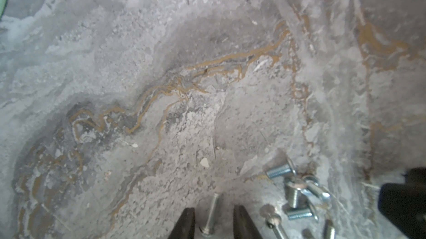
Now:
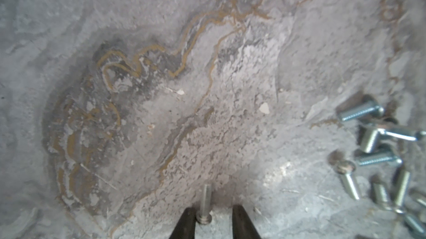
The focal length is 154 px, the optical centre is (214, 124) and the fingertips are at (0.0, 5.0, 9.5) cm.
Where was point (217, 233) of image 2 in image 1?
out of view
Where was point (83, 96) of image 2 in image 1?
[53, 144]
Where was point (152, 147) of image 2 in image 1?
[107, 192]
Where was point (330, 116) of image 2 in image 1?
[260, 172]
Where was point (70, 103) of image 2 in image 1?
[42, 149]
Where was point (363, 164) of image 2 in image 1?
[291, 218]
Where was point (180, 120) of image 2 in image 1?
[133, 169]
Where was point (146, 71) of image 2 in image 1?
[108, 127]
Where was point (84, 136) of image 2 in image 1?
[49, 179]
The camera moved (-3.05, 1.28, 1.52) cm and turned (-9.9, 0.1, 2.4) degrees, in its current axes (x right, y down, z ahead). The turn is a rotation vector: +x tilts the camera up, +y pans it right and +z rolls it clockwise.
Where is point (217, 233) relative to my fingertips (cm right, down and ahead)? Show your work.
Match in image 1: out of view, so can't triangulate
Estimated depth ≈ 9.3 cm
Right of the camera ≈ 0.2 cm
Down from the camera ≈ 6.1 cm
Offset = (right, down, depth) - fingertips = (0.2, 6.1, 9.3) - (0.0, 5.0, 9.5) = (0.2, 1.1, -0.2) cm
If I closed now, would that point be between the fingertips? yes
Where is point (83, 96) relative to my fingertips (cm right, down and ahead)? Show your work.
Match in image 1: (53, 144)
Lens distortion: small
With the camera's turn undone = (53, 144) rotated by (9.9, -0.1, -2.4) degrees = (55, 124)
Shift in x = 55 - 83 = -28 px
Pixels from centre = 55 - 214 = -159 px
Depth = (focal length · move right - pixels from centre · move ahead) / shift = (154 · (-3.05) - (-159) · 1.52) / (-28) = (-469.7 - (-241.68)) / (-28) = -228.02 / (-28) = 8.1 cm
Right of the camera = (x - centre x) · depth / focal length = (83 - 214) · 8.1 / 154 = -6.9 cm
Down from the camera = (y - centre y) · depth / focal length = (96 - 124) · 8.1 / 154 = -1.5 cm
Offset = (right, down, depth) - fingertips = (-6.9, -1.5, 8.1) - (0.0, 5.0, 9.5) = (-6.9, -6.5, -1.4) cm
If I closed now, would that point be between the fingertips? no
